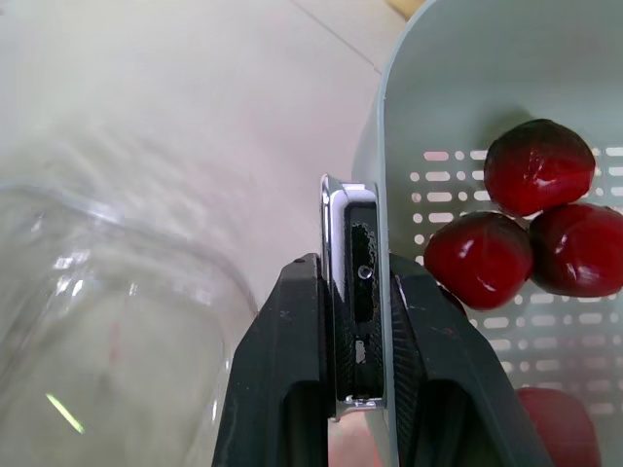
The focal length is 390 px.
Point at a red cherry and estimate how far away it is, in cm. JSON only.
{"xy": [539, 165], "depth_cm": 10.7}
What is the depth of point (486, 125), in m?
0.123
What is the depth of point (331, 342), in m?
0.074
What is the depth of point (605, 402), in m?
0.125
